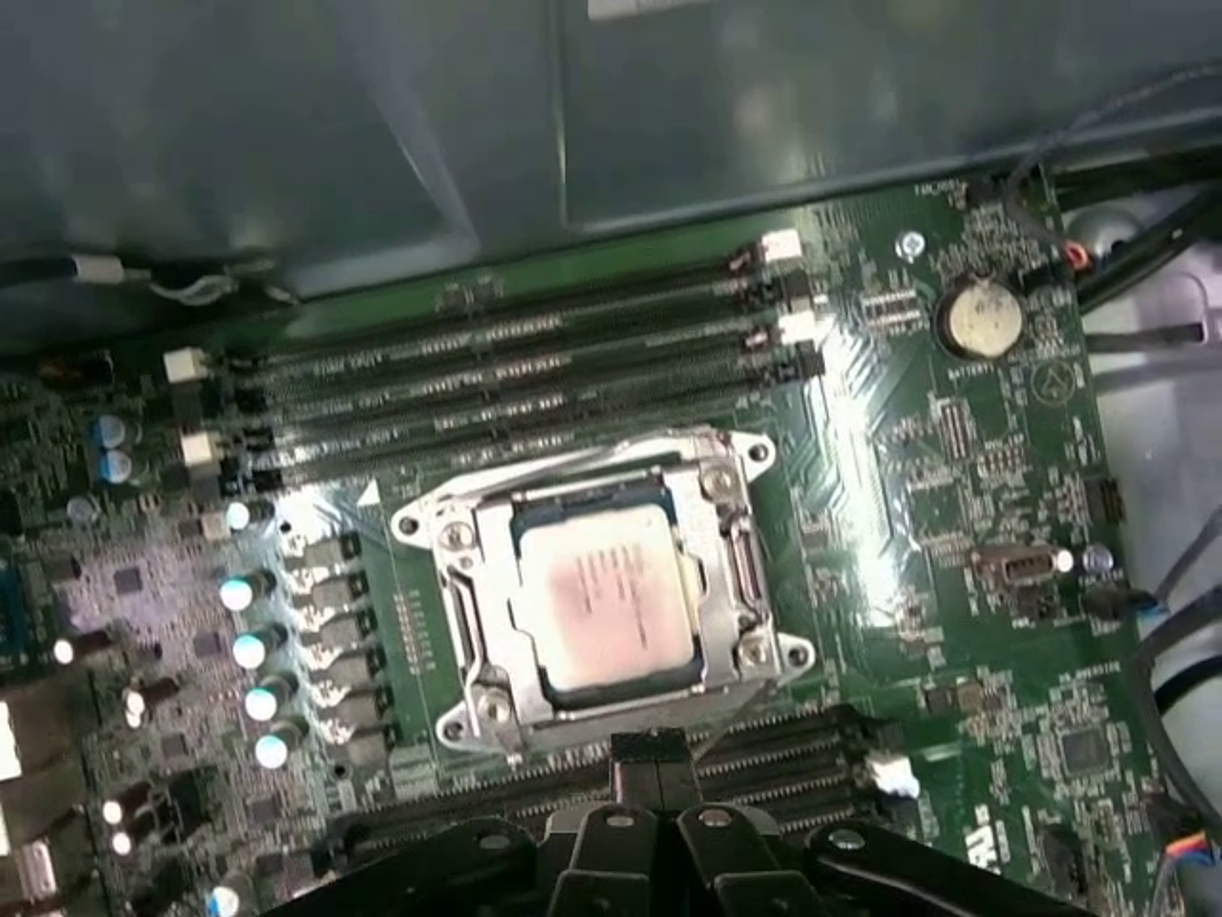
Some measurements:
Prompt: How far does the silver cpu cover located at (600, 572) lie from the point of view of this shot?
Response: Around 19.4 centimetres.

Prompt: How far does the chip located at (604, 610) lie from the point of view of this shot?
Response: Around 19.4 centimetres.

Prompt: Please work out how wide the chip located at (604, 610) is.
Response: roughly 4.4 centimetres

